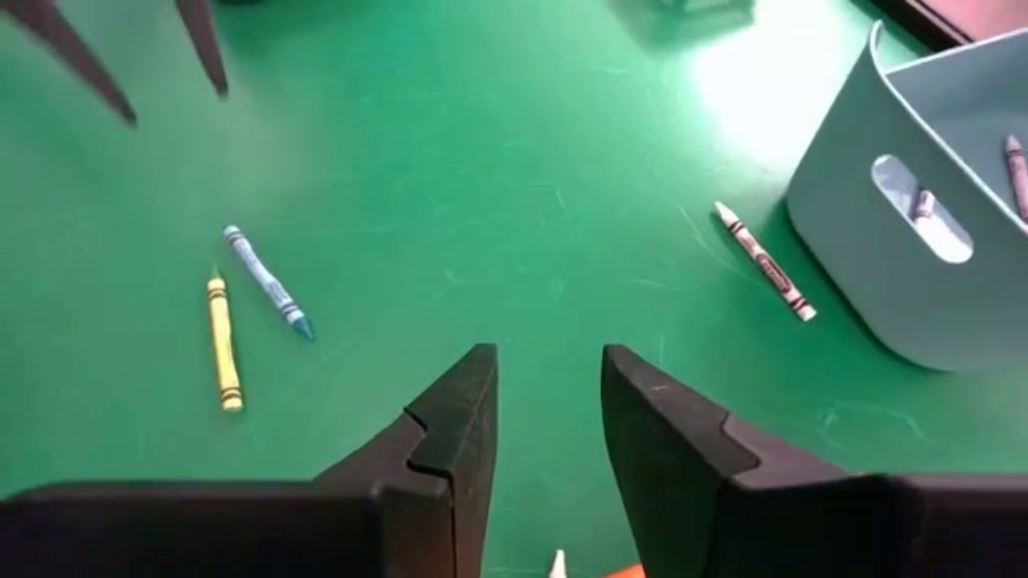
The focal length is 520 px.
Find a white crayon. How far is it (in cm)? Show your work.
Location: (791, 294)
Endpoints: (716, 202), (810, 318)
Size in pixels = √((810 - 716)² + (318 - 202)²) = 149 px
Real size ≈ 9.2 cm
Distance = focal length × real size / size in pixels = 520 × 9.2 / 149 = 32.1 cm
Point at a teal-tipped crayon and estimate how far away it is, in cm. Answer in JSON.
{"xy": [273, 288], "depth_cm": 29.5}
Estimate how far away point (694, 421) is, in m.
0.073
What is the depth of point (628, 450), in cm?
9.0
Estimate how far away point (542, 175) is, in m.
0.349
